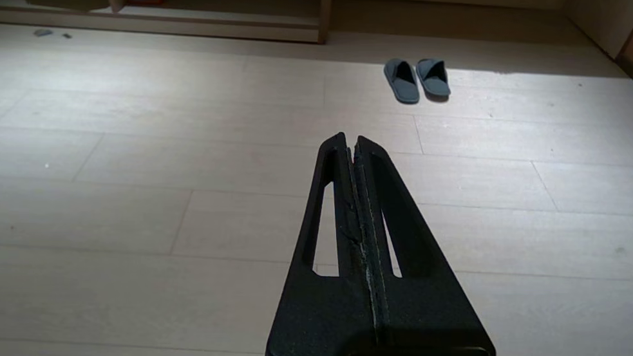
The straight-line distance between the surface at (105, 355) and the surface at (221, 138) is 24.7 in.
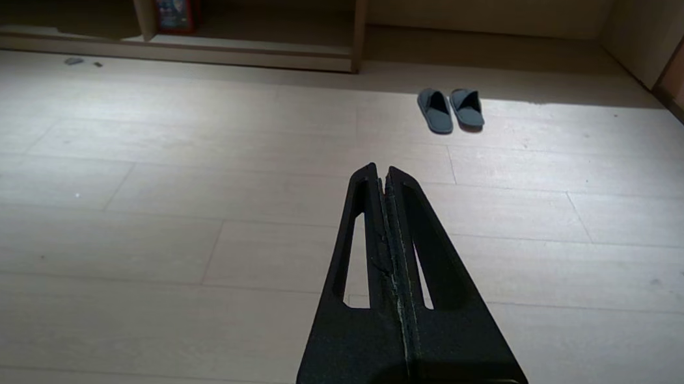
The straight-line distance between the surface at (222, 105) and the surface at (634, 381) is 52.3 in.
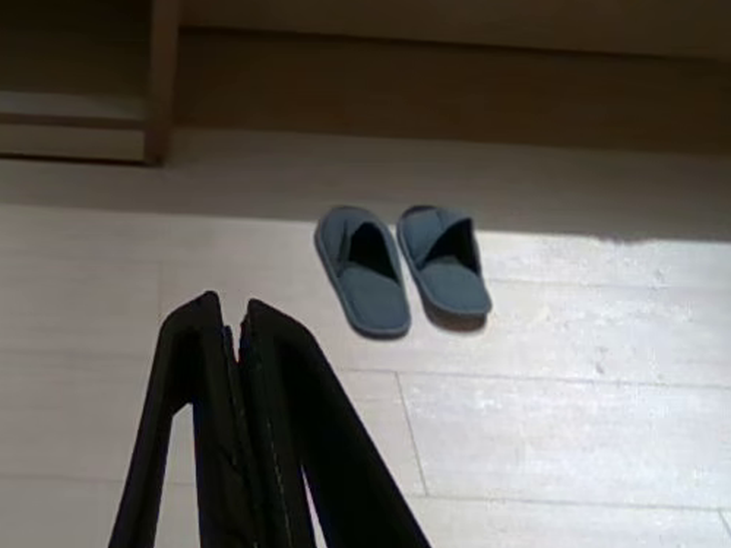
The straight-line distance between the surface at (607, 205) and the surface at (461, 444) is 24.8 in.
